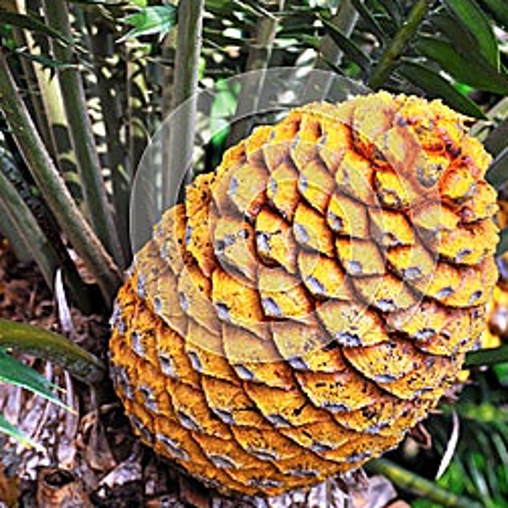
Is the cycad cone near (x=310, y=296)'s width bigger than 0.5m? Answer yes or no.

No.

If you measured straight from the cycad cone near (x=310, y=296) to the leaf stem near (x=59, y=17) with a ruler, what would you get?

Approx. 0.35m.

